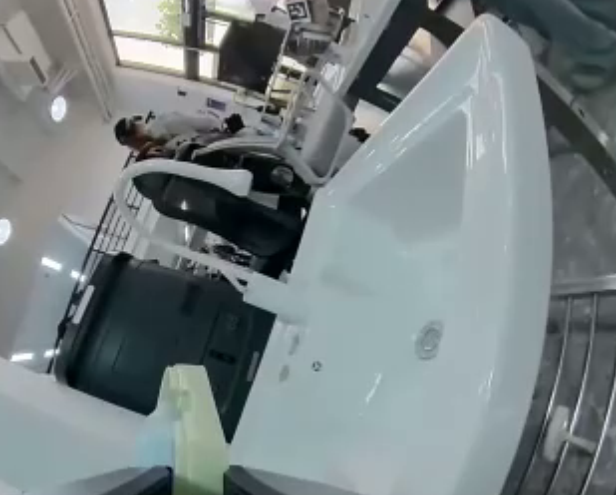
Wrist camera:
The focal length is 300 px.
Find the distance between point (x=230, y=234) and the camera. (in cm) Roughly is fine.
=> 129 cm.
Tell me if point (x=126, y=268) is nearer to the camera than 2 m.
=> Yes.
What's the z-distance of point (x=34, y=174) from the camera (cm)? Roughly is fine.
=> 430 cm.
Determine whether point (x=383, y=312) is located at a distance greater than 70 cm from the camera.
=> No.
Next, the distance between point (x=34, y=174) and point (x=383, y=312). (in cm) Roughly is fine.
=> 659 cm.
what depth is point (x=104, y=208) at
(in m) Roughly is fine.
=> 4.85 m.
